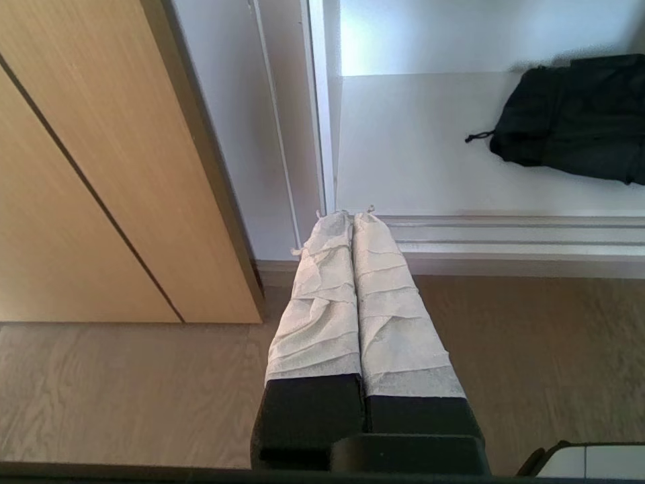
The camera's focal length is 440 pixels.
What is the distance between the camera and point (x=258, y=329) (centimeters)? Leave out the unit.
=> 83.2
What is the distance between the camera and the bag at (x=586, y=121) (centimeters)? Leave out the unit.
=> 90.8
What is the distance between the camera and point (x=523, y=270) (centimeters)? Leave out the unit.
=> 85.8
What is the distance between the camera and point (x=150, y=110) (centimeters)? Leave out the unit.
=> 43.5
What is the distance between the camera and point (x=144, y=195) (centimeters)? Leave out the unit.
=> 53.7
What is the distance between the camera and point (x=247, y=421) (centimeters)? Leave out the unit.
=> 72.9
